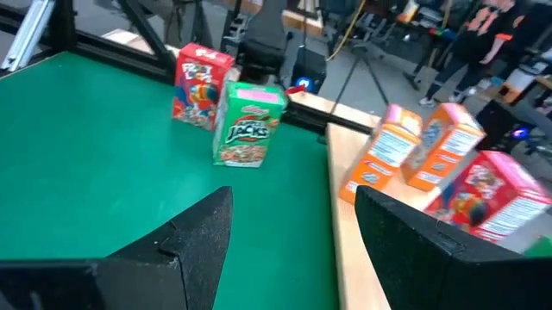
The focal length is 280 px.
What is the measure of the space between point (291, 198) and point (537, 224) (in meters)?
2.599

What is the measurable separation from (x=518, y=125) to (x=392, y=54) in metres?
2.036

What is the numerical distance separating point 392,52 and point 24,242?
4638mm

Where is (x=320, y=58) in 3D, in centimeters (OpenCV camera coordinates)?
(35.3, -71.2, 211.1)

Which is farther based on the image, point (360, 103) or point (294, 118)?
point (360, 103)

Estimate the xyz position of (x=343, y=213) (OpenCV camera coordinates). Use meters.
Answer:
(0.089, 0.075, 0.359)

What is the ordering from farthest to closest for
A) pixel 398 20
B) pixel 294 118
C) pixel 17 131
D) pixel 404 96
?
pixel 398 20 → pixel 404 96 → pixel 294 118 → pixel 17 131

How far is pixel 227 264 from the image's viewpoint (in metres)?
0.305

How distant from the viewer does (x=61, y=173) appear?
1.082 ft

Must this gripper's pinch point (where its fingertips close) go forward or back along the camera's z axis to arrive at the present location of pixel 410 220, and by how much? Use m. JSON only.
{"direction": "back", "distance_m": 0.034}

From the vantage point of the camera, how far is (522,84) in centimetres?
311.0

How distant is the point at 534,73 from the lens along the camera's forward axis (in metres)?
3.043

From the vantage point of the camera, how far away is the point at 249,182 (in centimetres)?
41.3

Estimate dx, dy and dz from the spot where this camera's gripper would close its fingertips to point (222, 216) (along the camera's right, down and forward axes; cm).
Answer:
(-2.6, 0.1, -2.0)

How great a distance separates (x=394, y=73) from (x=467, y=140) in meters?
4.377

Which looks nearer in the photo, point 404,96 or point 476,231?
point 476,231

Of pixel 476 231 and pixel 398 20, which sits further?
pixel 398 20

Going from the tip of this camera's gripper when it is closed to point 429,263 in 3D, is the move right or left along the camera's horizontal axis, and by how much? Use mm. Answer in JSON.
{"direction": "right", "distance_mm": 26}

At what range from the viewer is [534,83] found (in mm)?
2942

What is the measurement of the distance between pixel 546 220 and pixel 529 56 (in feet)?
7.401

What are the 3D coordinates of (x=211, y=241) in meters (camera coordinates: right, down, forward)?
(-0.017, 0.025, 0.079)

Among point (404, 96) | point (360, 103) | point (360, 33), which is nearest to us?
point (360, 103)

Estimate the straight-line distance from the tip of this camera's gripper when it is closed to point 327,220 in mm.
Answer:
309

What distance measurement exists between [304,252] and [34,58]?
552 mm

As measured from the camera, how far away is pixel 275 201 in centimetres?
40.1

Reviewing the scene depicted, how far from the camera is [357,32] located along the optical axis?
4.107 meters

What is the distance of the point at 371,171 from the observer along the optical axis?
342 mm
